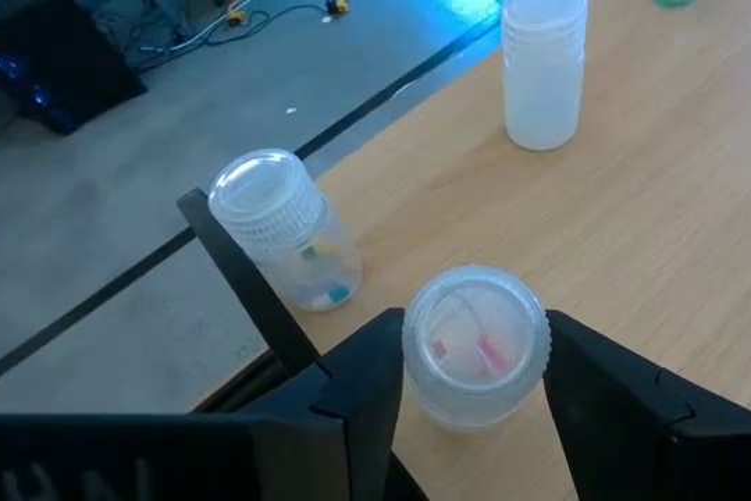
- the small whitish medicine bottle seen at (x=270, y=208) length (inches): 2.6
- greater camera distance (the small whitish medicine bottle seen at (x=270, y=208), the white bottle seen at (x=543, y=22)): white bottle
- the small whitish medicine bottle seen at (x=270, y=208) breadth (inches): 1.3
